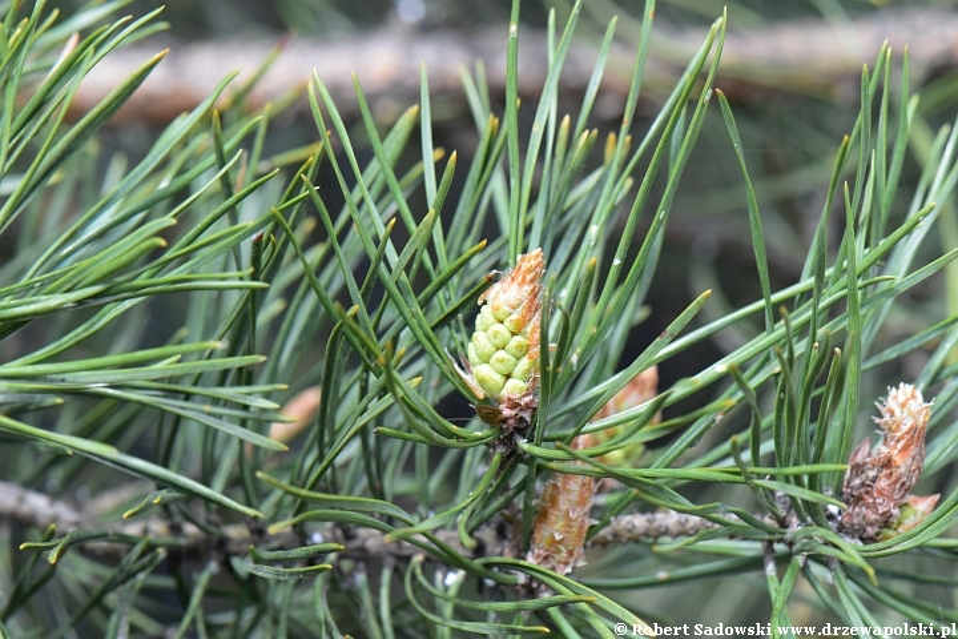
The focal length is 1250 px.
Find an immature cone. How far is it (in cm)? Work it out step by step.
Position in the image: (508, 341)
Edge pixels: (495, 422), (522, 256)
Size in pixels = √((522 - 495)² + (422 - 256)²) = 168 px
True size ≈ 2.8 cm
Distance from the camera = focal length · true size / size in pixels = 1250 · 2.8 / 168 = 20.8 cm
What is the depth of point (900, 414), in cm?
21.9
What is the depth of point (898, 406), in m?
0.219
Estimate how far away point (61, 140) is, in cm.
21.5
